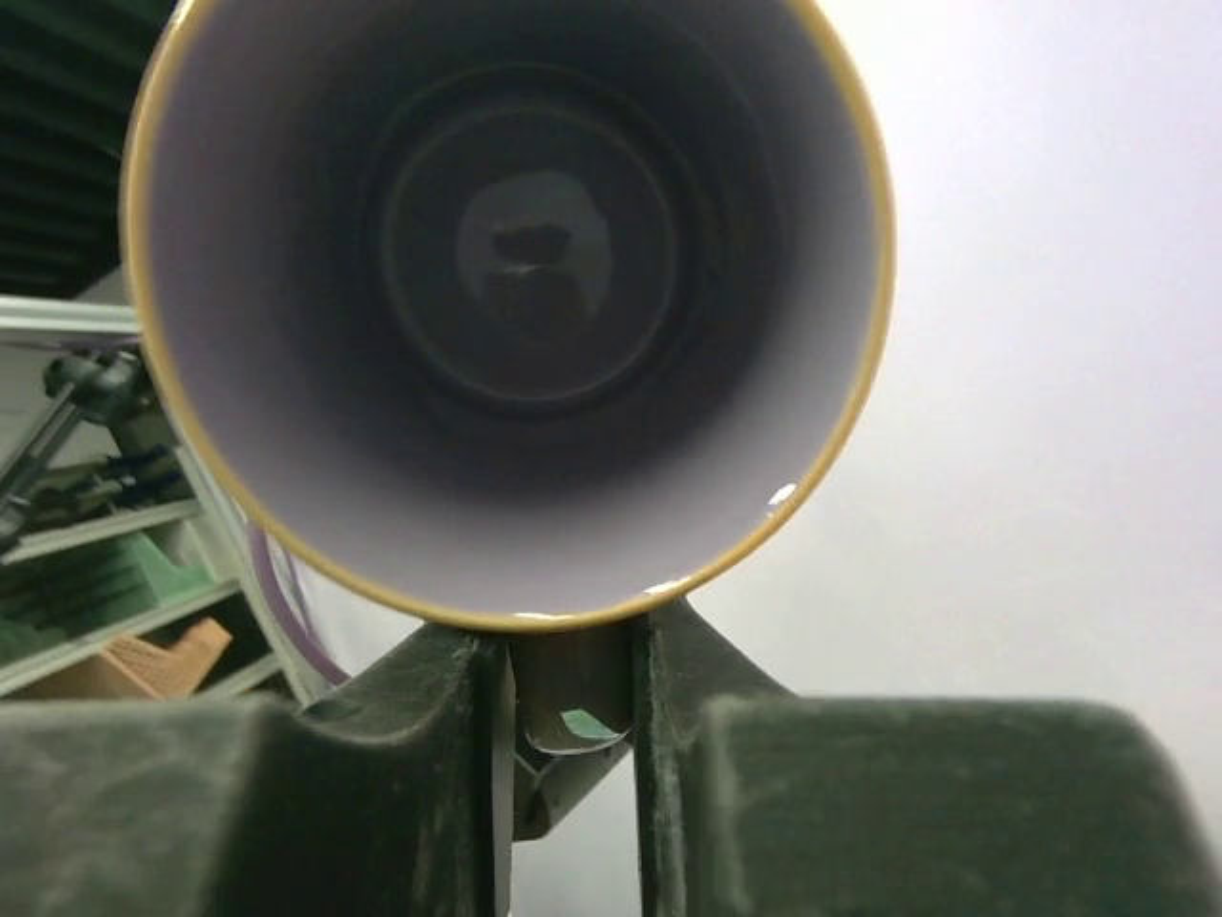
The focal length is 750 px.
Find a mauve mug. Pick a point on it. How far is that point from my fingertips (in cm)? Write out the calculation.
Where the fingertips would meet: at (587, 562), depth ≈ 14.9 cm
Mauve mug: at (652, 176), depth ≈ 14.3 cm
Forward = object depth − fingertip depth = 14.3 − 14.9 = -0.6 cm
Right of the fingertips ≈ 1.3 cm
Down from the fingertips ≈ -7.4 cm
Distance = √(forward² + right² + down²) = √((-0.6)² + 1.3² + (-7.4)²) = 7.5 cm
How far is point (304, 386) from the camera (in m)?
0.107
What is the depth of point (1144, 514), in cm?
62.6
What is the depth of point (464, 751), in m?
0.069
